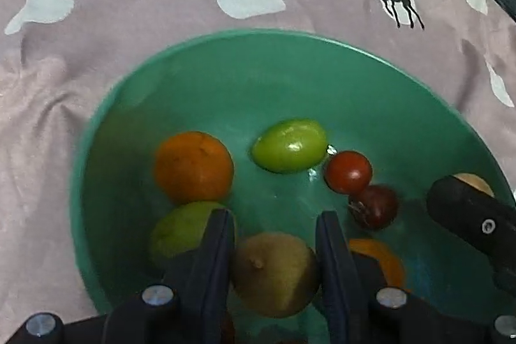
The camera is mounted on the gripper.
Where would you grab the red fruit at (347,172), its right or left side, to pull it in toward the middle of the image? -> left
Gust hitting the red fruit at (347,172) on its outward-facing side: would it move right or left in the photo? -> left
